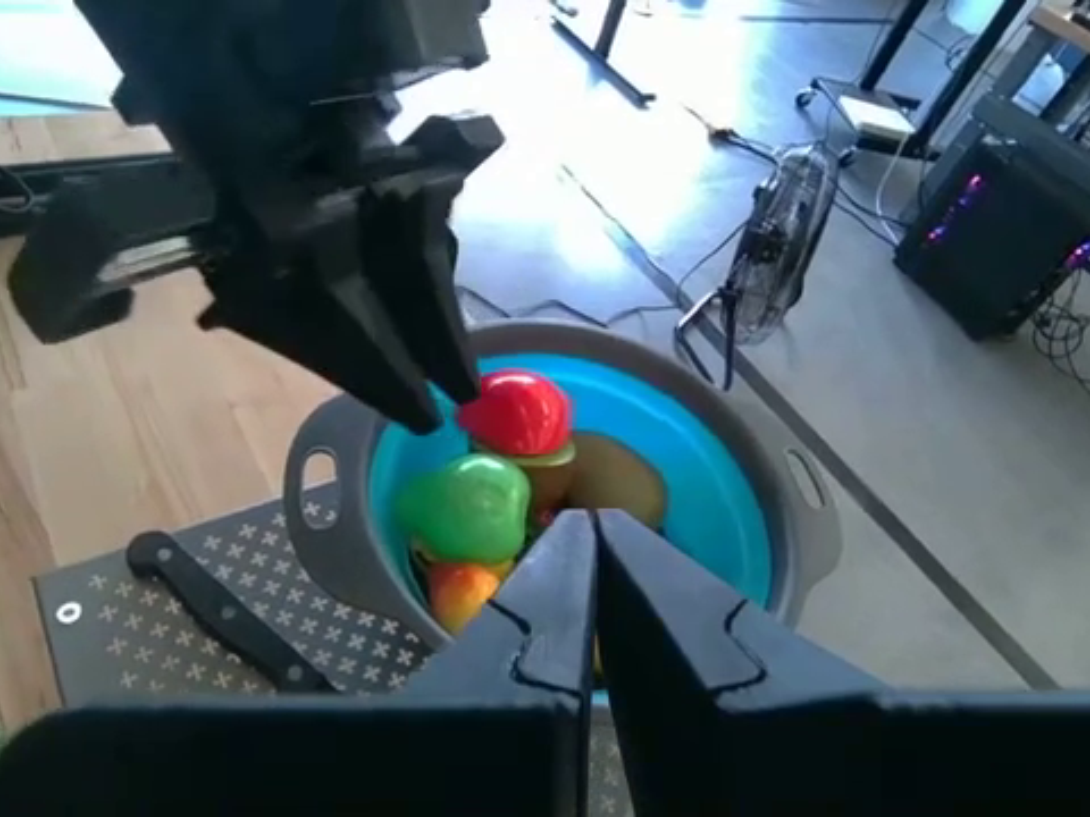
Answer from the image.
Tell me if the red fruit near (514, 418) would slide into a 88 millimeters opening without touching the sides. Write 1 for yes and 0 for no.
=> 1
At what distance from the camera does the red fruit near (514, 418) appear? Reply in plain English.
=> It's roughly 334 millimeters from the lens.
